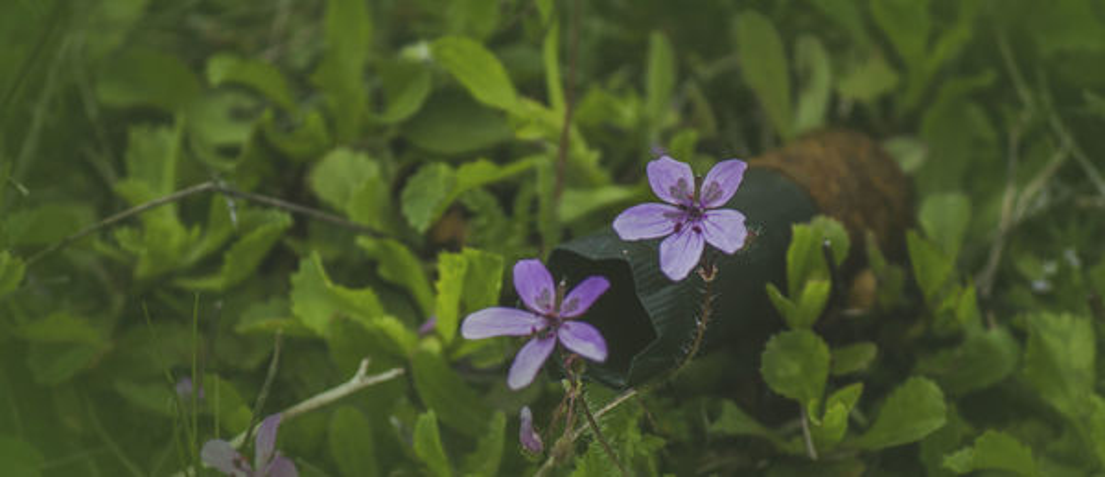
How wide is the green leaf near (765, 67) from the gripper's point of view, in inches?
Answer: It's about 0.3 in across.
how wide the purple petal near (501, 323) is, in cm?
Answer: I'd estimate 0.4 cm.
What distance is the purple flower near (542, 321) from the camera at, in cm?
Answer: I'd say 21.0 cm.
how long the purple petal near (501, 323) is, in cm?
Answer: My estimate is 1.2 cm.
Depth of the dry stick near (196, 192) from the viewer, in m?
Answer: The dry stick near (196, 192) sits about 0.250 m away.
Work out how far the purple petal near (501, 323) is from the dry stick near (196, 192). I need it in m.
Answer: My estimate is 0.068 m.
